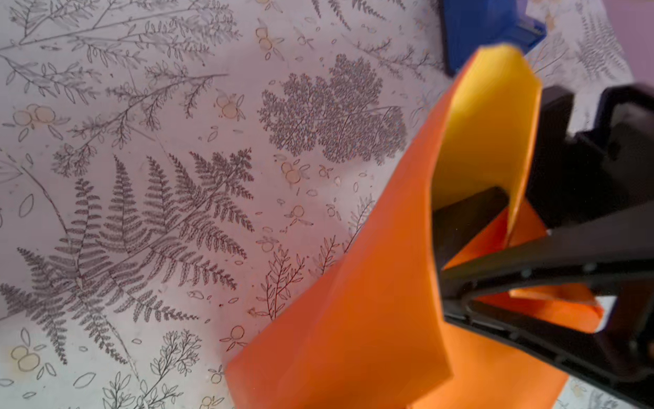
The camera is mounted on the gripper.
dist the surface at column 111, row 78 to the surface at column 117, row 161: 4.8 cm
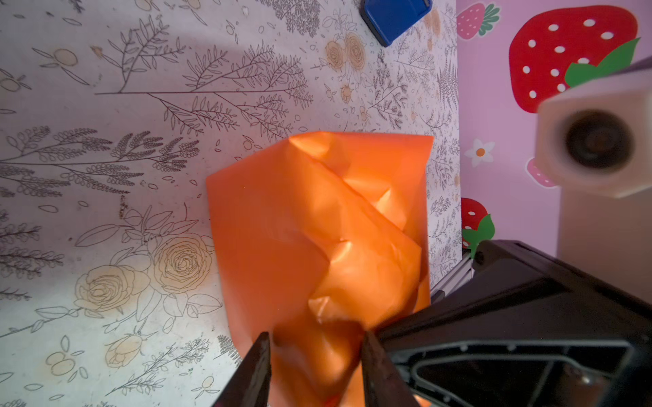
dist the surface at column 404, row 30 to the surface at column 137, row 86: 29.9 cm
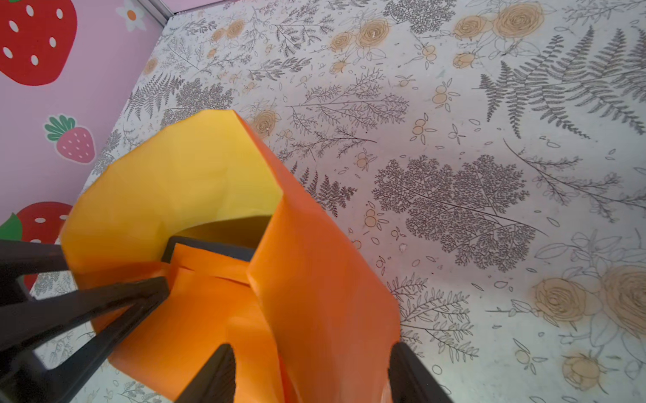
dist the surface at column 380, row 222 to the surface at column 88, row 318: 21.8 cm
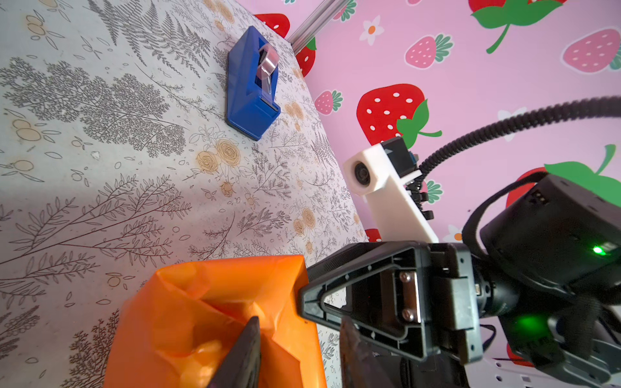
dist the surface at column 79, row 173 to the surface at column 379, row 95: 60.0 cm
